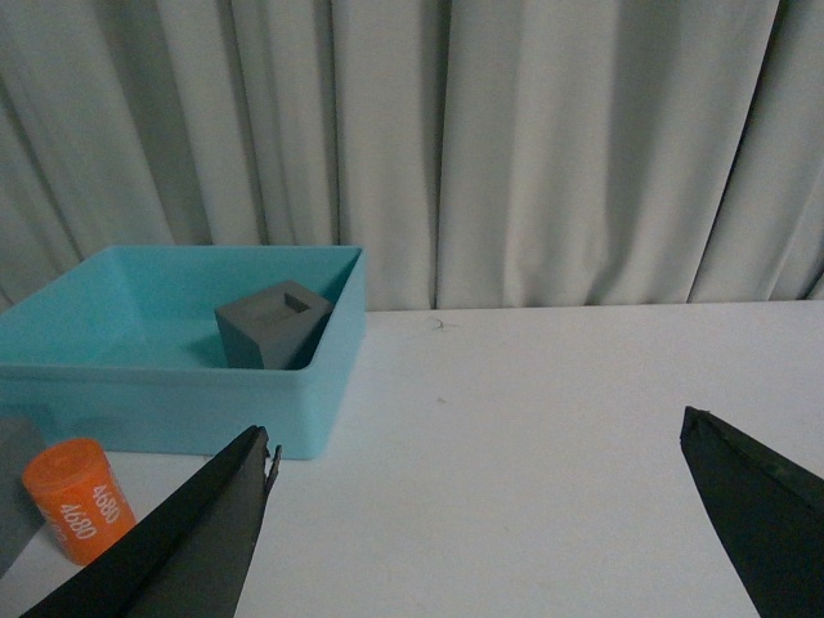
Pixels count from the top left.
which closer to hand, the recessed cube at pixel (273, 327) or the orange cylinder = the orange cylinder
